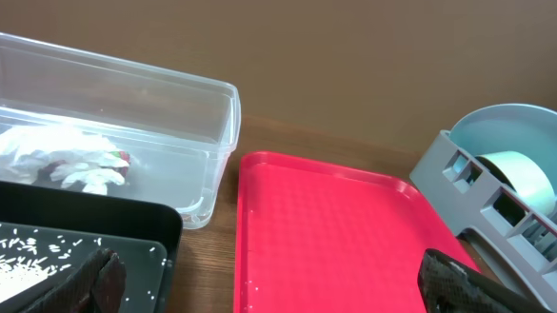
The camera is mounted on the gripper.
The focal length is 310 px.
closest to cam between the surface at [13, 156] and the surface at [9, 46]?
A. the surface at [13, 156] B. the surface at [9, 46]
A

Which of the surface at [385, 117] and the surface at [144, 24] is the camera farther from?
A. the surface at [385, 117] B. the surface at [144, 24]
A

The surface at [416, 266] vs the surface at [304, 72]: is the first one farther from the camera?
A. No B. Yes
A

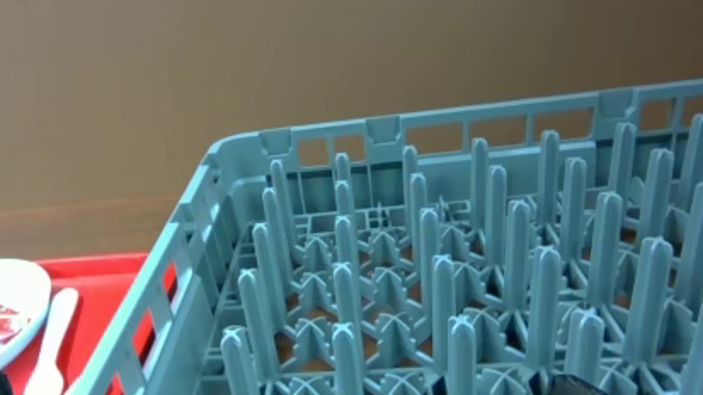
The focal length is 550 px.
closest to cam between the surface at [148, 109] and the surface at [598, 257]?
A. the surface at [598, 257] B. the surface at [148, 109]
A

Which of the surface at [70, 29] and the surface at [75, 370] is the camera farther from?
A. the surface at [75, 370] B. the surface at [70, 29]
B

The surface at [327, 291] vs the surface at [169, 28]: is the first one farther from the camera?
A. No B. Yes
A

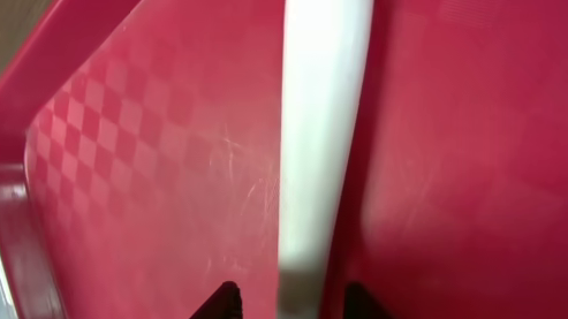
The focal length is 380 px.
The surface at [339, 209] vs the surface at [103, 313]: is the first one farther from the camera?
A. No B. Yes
A

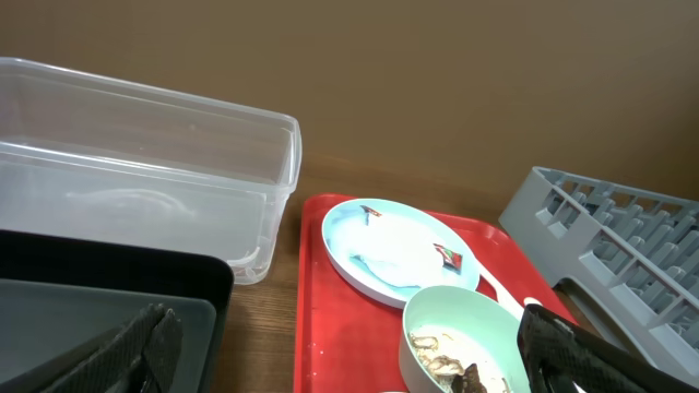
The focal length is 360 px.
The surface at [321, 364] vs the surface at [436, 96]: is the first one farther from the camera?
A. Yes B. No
B

